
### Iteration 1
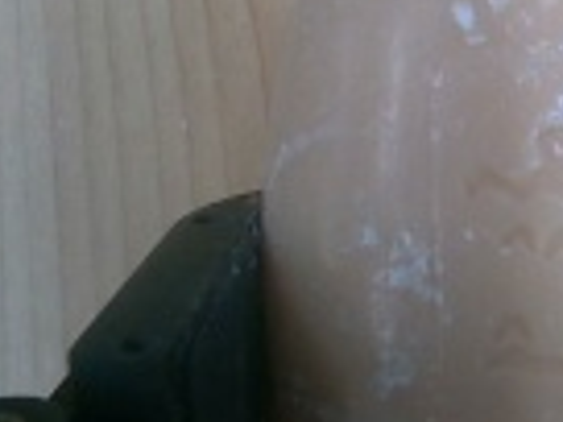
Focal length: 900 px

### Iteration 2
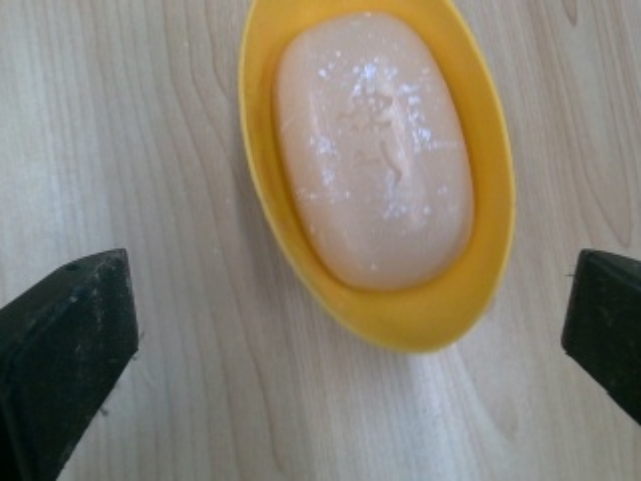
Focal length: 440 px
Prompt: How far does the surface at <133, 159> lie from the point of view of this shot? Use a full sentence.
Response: Along the camera's viewing axis, the surface at <133, 159> is 7.1 inches out.

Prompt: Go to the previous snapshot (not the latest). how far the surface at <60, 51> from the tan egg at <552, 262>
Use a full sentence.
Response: The segment joining the surface at <60, 51> and the tan egg at <552, 262> has a length of 5.6 inches.

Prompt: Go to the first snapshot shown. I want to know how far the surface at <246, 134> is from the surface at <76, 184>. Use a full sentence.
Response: The distance of the surface at <246, 134> from the surface at <76, 184> is about 1.4 inches.

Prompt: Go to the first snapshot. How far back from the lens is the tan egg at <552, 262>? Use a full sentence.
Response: The estimated depth of the tan egg at <552, 262> from the camera is 2.8 inches.

